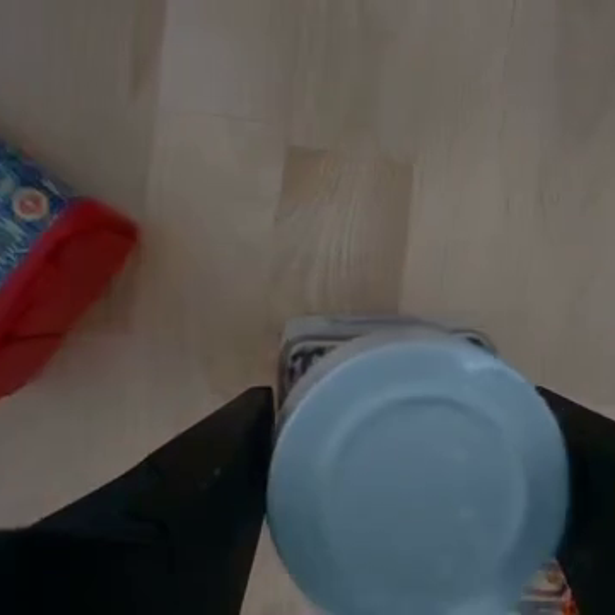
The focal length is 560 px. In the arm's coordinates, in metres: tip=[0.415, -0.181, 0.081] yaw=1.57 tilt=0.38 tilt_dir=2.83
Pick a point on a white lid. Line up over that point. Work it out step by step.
White lid: at (415, 470)
Going straight down, the gripper lands at: (398, 408)
Offset right in the image ~ -0.004 m
Offset up in the image ~ -0.004 m
Image right, in the arm's axes = (cos(yaw), sin(yaw)) = (cos(1.57), sin(1.57)) = (0.001, 1.000)
Image up, in the arm's axes = (-sin(yaw), cos(yaw)) = (-1.000, 0.001)
Move = offset right * image right + offset up * image up = -0.004 * (0.001, 1.000) + (-0.004) * (-1.000, 0.001) = (0.004, -0.004) m
New position = tip + move = (0.415, -0.181) + (0.004, -0.004) = (0.419, -0.185) m
Length of the move = sqrt(0.004**2 + (-0.004)**2) = 0.006 m
Lined up before the move (within 0.02 m)? 0.006 < 0.02, so yes
